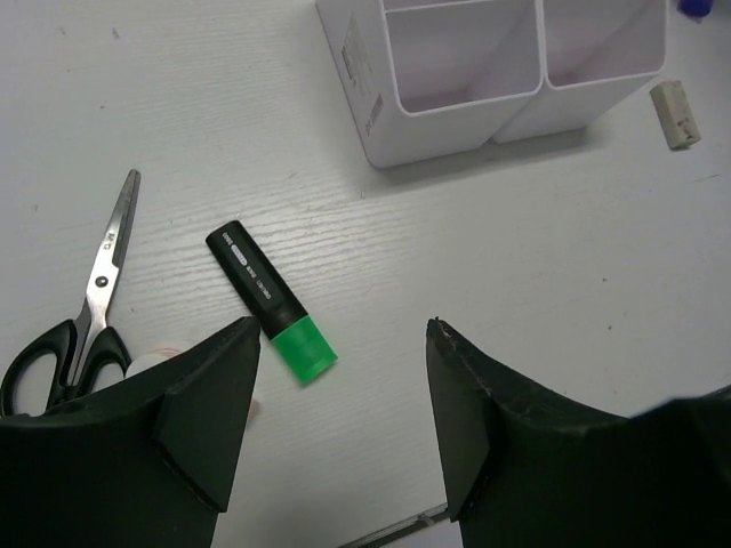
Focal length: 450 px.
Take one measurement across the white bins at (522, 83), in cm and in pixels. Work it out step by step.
True size: about 19.9 cm
Endpoints: (342, 83), (644, 83)
Size in pixels = 644 - 342 = 302 px
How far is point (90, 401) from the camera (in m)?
0.08
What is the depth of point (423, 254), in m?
0.30
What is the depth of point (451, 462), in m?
0.11
